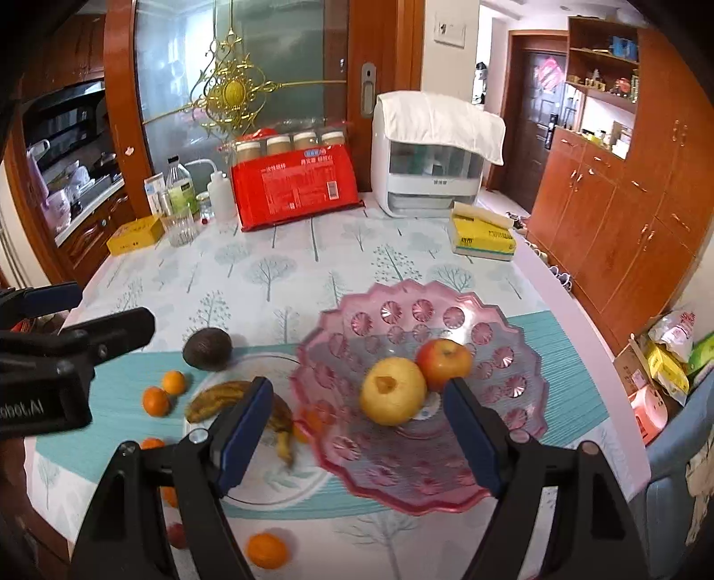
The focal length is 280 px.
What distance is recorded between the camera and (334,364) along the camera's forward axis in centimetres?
30.0

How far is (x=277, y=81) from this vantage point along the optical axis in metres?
0.503

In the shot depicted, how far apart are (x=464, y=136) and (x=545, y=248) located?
1.860 meters

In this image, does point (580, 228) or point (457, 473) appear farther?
point (580, 228)

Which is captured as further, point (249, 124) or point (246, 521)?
point (249, 124)

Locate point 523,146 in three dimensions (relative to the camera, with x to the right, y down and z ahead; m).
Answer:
(1.843, -1.787, 2.228)

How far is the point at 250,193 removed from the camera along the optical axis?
519 mm

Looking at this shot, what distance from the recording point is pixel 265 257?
502 mm

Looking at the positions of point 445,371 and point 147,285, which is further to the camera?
point 147,285

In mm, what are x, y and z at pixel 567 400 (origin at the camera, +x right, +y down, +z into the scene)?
(304, 135, 291)

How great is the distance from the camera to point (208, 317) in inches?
15.45

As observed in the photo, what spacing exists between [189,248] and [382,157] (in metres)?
0.479

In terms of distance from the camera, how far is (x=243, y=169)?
491mm

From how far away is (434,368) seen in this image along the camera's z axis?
279 mm

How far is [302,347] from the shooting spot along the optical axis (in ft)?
0.906

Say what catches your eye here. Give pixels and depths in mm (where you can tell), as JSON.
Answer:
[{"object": "yellow pear", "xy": [393, 396], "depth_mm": 251}, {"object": "brown-spotted banana", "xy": [222, 397], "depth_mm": 274}, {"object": "red apple", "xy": [444, 357], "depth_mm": 280}, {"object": "pink glass fruit bowl", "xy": [487, 321]}, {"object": "dark avocado", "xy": [207, 349], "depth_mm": 302}]

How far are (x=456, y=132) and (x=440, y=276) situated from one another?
0.311m

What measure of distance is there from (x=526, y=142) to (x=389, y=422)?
3.259 m
